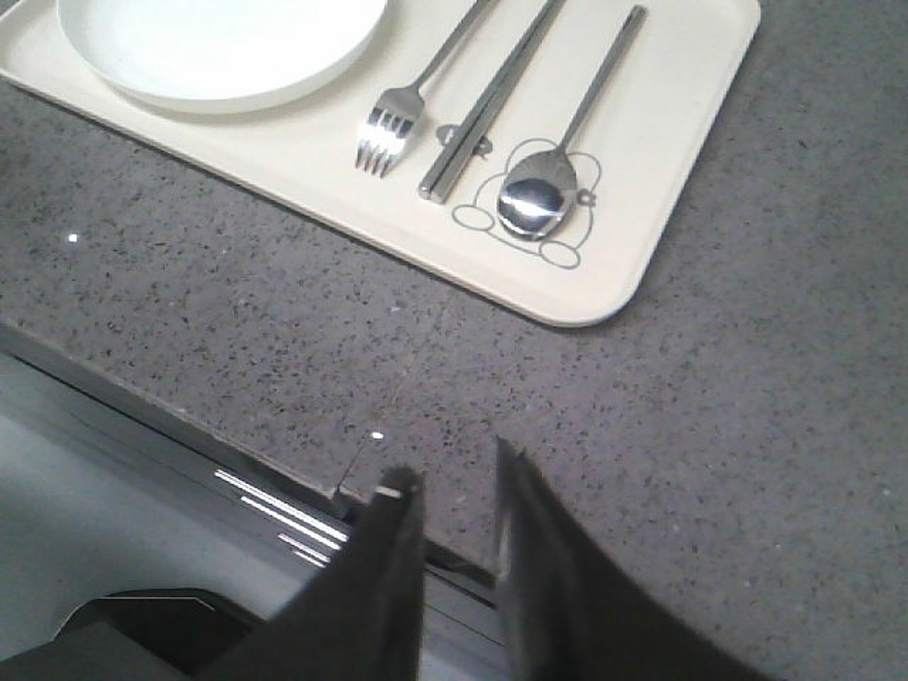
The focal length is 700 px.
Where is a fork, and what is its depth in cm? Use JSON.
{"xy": [399, 107], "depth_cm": 36.2}
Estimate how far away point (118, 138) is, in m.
0.365
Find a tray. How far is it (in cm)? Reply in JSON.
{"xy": [288, 152], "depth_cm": 36.2}
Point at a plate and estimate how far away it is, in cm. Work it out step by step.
Location: (185, 56)
Endpoints: (81, 56), (356, 56)
Span in pixels = 356 - 81 = 275 px
True span: about 15.0 cm
Depth = focal length * true span / span in pixels = 700 * 15.0 / 275 = 38.2 cm
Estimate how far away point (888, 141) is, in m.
0.376
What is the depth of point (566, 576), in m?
0.078
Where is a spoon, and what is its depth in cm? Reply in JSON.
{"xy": [536, 197], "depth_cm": 34.2}
